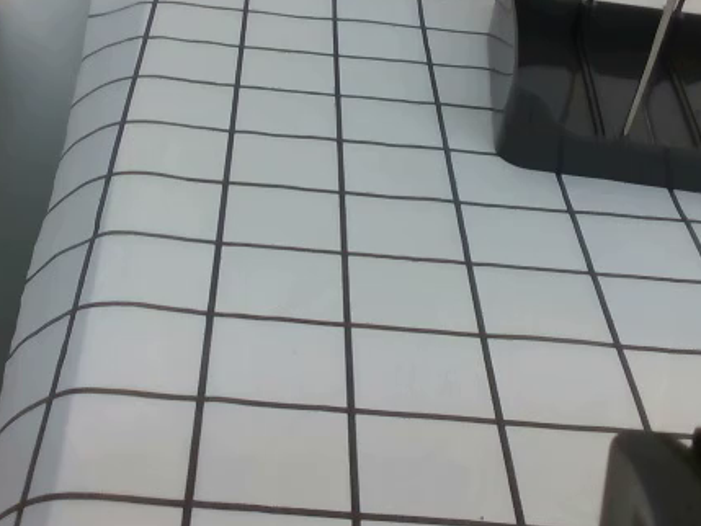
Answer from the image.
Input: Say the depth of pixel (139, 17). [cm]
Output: around 53.1 cm
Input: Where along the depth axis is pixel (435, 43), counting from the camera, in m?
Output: around 0.547 m
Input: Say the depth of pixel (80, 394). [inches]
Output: around 12.6 in
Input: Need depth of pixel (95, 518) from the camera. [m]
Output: around 0.284 m
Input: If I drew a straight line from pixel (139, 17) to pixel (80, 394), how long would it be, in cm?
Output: around 27.7 cm
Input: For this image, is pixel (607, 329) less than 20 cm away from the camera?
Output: no
